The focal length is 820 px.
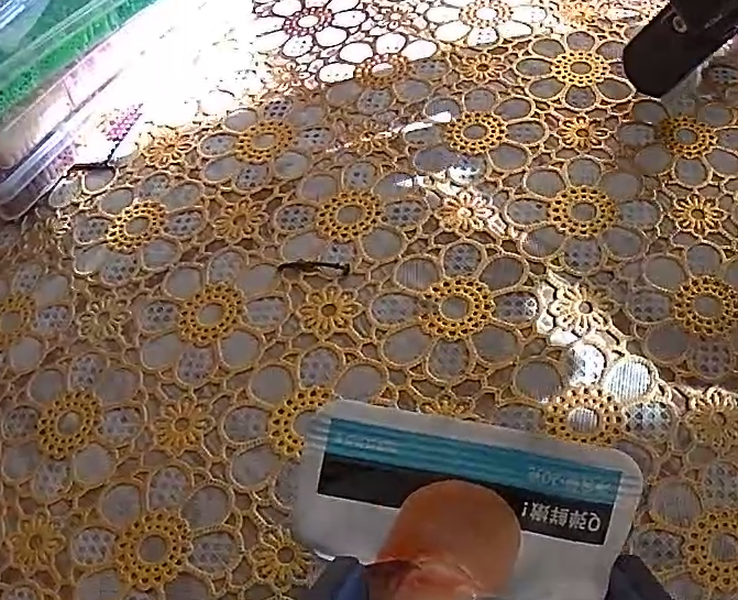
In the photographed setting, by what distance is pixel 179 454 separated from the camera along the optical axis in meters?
0.20

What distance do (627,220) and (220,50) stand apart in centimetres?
16.7

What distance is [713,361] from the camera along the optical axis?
7.74 inches

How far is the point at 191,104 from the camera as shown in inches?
11.15

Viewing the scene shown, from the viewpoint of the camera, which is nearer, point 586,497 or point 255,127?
point 586,497

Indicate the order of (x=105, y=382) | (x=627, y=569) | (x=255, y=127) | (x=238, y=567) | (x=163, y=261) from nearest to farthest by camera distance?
(x=627, y=569)
(x=238, y=567)
(x=105, y=382)
(x=163, y=261)
(x=255, y=127)

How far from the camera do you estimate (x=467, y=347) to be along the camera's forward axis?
8.22 inches

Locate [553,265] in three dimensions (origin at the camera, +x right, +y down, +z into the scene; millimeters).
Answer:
(50, -10, 220)

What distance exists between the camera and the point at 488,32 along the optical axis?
0.29m

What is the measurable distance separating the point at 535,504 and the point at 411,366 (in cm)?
7.0

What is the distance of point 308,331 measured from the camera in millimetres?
218

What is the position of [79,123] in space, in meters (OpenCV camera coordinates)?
(-0.100, -0.061, 0.266)

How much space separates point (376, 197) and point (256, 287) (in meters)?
0.04

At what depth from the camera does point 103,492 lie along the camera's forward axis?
198mm

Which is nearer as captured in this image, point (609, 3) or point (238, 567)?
point (238, 567)

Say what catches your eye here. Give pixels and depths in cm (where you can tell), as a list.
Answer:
- silver snack pouch (473, 495): 14.4 cm
- lace tablecloth (385, 220)

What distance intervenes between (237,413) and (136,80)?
0.14 m

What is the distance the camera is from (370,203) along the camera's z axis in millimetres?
243
